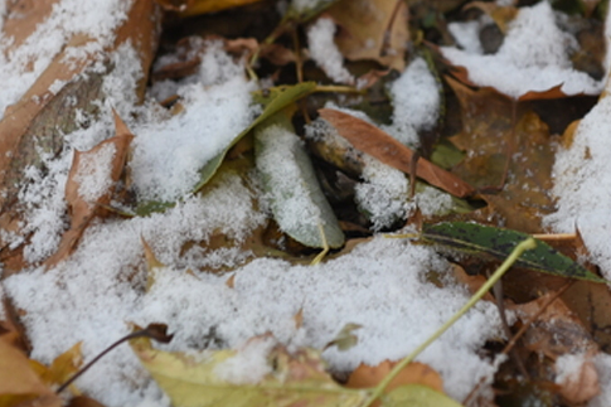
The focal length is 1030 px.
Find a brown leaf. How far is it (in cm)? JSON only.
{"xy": [393, 151], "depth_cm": 29.7}
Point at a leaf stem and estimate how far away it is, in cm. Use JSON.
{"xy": [435, 335], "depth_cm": 24.6}
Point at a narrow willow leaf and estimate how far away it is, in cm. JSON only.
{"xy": [505, 246], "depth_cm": 27.2}
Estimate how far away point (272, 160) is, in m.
0.297
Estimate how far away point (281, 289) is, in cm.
27.1
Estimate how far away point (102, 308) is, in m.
0.269
